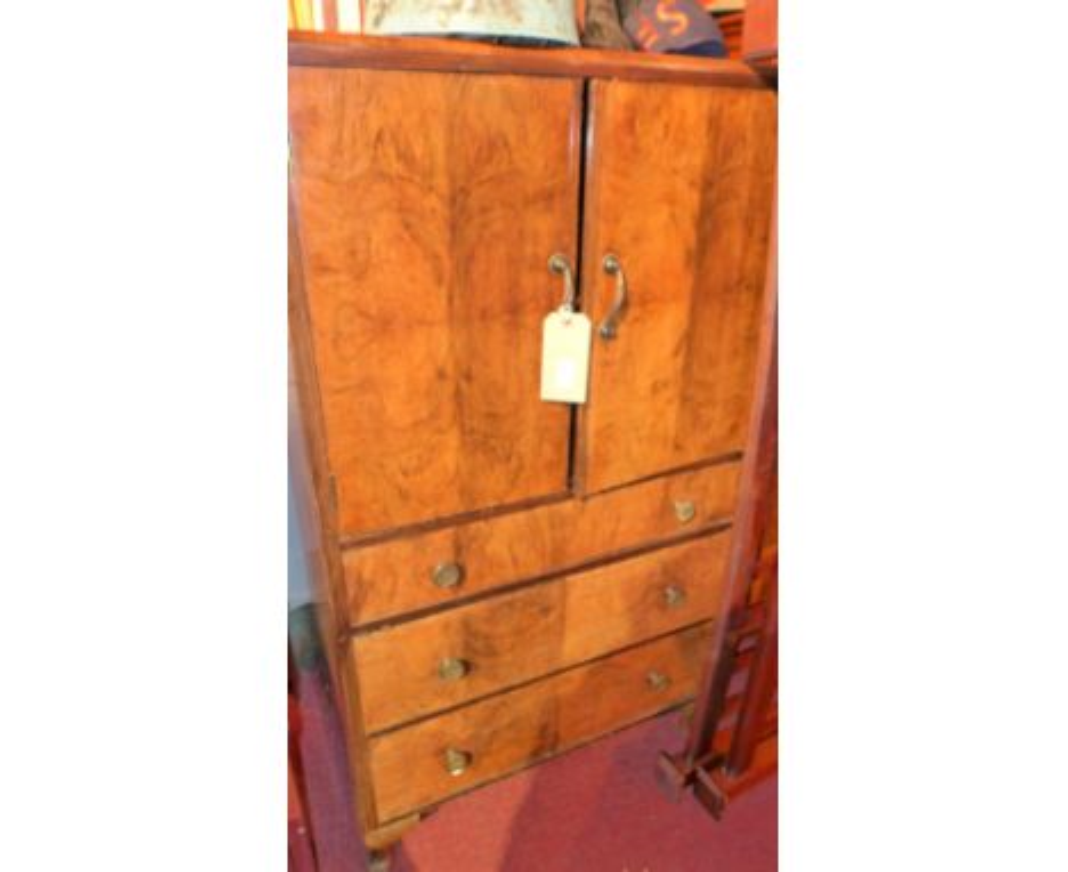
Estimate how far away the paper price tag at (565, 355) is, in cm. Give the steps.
Endpoints: (566, 308), (562, 403)
Real size ≈ 14.3 cm
Apparent size = sqrt((566 - 562)^2 + (403 - 308)^2) = 95 px
Focal length ≈ 660 px
Distance = focal length * real size / apparent size = 660 * 14.3 / 95 = 99.3 cm
